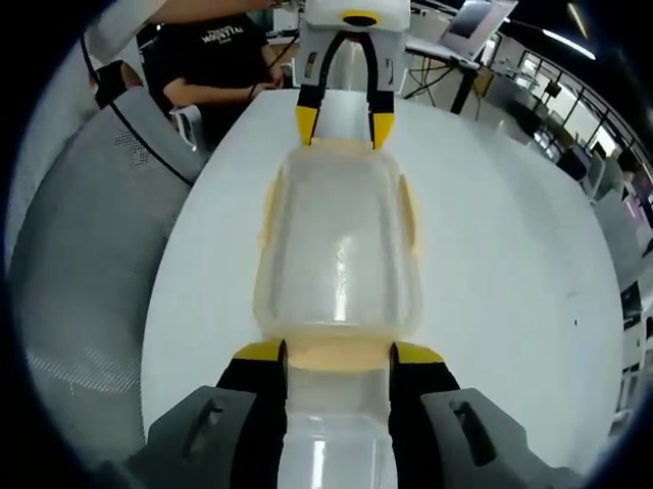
> Range to the table at 510,234 (millimetres)?
Around 229 mm.
> Range to the surface at 389,151 (millimetres)?
Around 278 mm.
> Range to the surface at 349,73 (millimetres)?
Around 1381 mm.
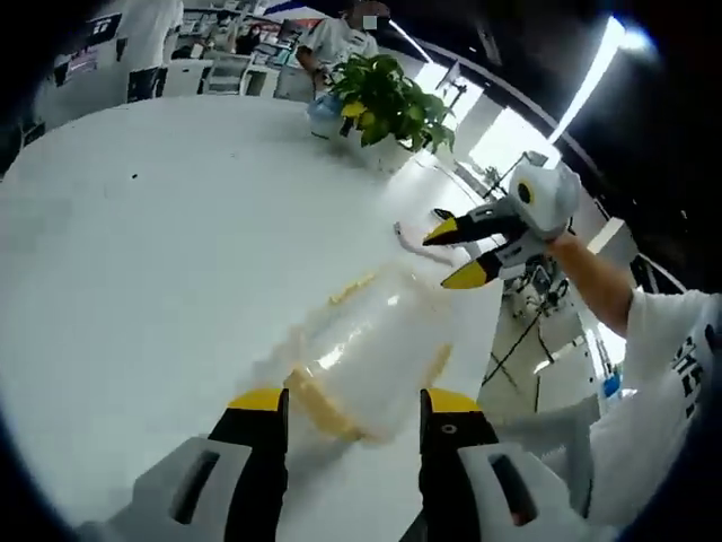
> Range to the surface at 350,176 (millimetres)?
Around 544 mm.
> Range to the surface at 502,456 (millimetres)?
Around 48 mm.
> Range to the surface at 546,194 (millimetres)?
Around 174 mm.
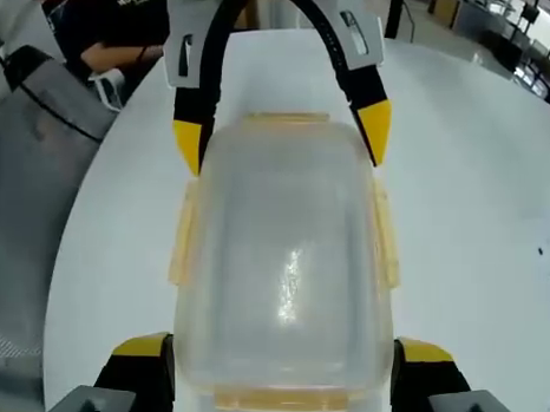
> Range to the surface at 227,183 (millimetres)?
Around 185 mm.
> Range to the surface at 65,275 (millimetres)?
Around 198 mm.
> Range to the surface at 470,241 (millimetres)?
Around 189 mm.
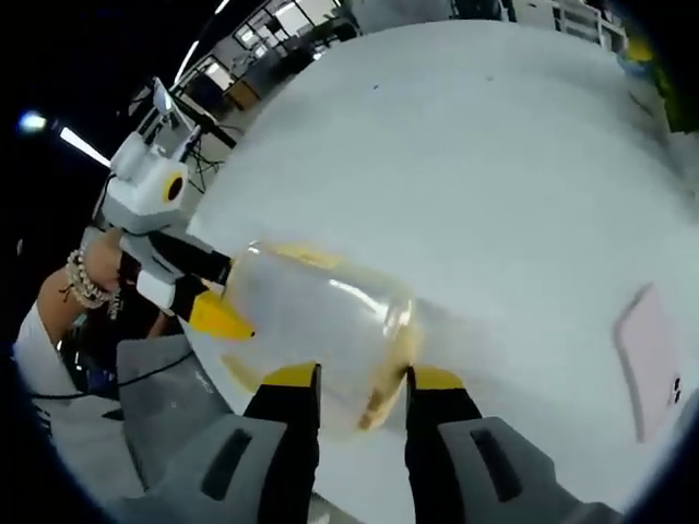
> Range to the surface at 469,374 (millimetres)?
Around 149 mm.
> Range to the surface at 288,224 (millimetres)?
Around 302 mm.
> Range to the latch at 388,377 (millimetres)?
Around 119 mm.
